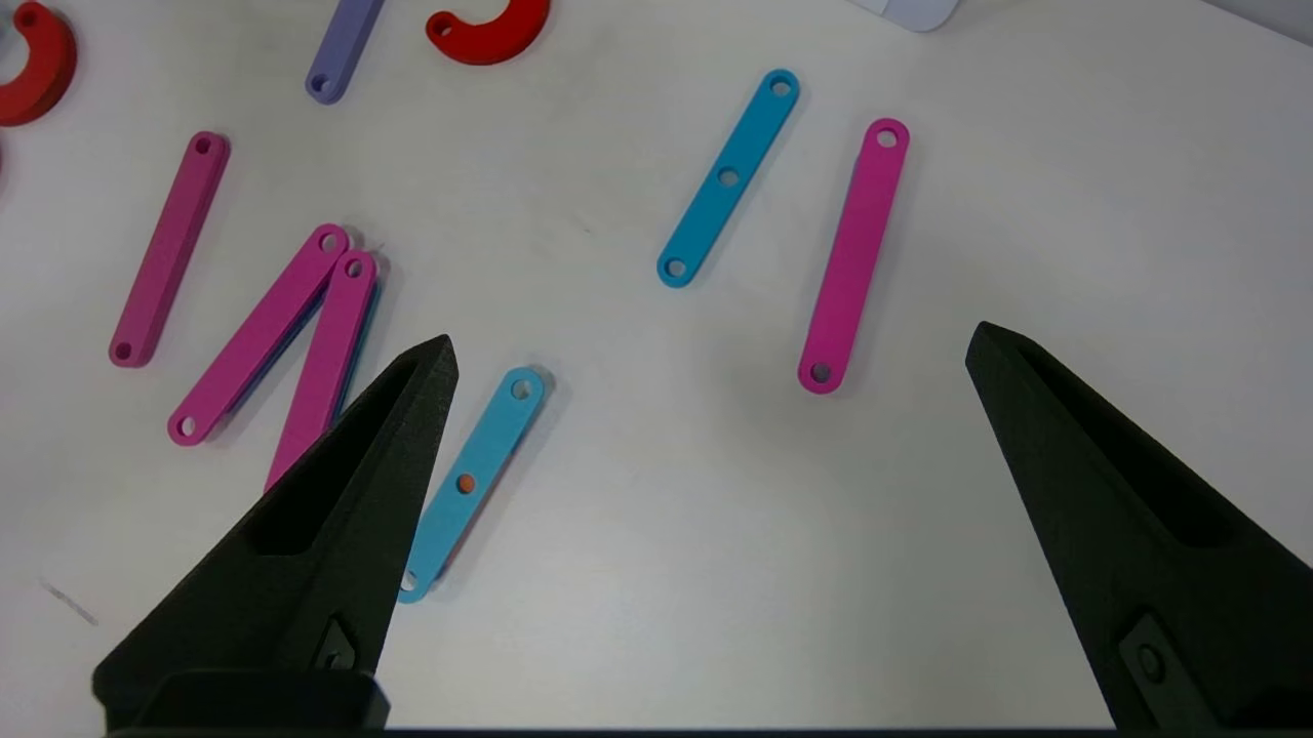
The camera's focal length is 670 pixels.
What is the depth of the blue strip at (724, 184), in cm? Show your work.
Actual span ≈ 12.1 cm
Endpoints: (666, 285), (790, 72)
Apparent span = √((790 − 666)² + (285 − 72)²) = 246 px
Distance from the camera = focal length × actual span / apparent span = 670 × 12.1 / 246 = 33.0 cm
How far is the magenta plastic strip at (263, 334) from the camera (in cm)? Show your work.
Actual span ≈ 13.0 cm
Endpoints: (179, 444), (343, 230)
Apparent span = √((343 − 179)² + (444 − 230)²) = 270 px
Distance from the camera = focal length × actual span / apparent span = 670 × 13.0 / 270 = 32.3 cm
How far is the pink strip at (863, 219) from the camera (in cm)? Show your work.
Actual span ≈ 13.3 cm
Endpoints: (815, 393), (891, 119)
Apparent span = √((891 − 815)² + (393 − 119)²) = 284 px
Distance from the camera = focal length × actual span / apparent span = 670 × 13.3 / 284 = 31.4 cm
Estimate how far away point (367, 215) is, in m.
0.34
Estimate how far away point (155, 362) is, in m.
0.34
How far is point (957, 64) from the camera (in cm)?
32.2
